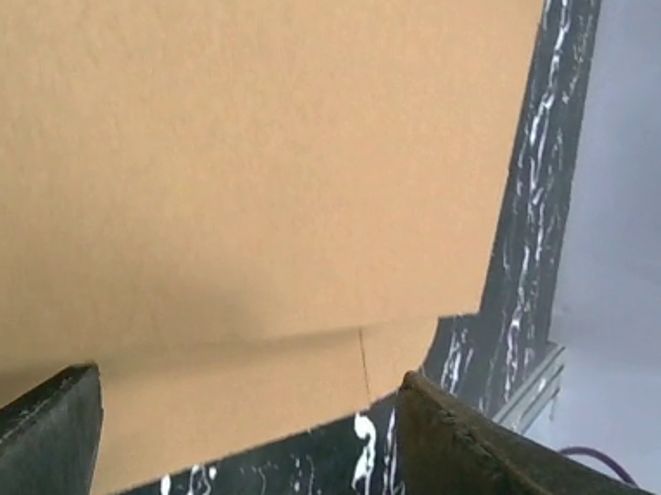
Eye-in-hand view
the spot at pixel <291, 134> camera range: 0.153 metres.
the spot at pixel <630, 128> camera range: 0.667 metres.
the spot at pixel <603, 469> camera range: 0.773 metres.
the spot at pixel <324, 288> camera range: 0.180 metres.
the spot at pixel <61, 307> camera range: 0.110 metres.
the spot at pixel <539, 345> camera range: 0.687 metres.
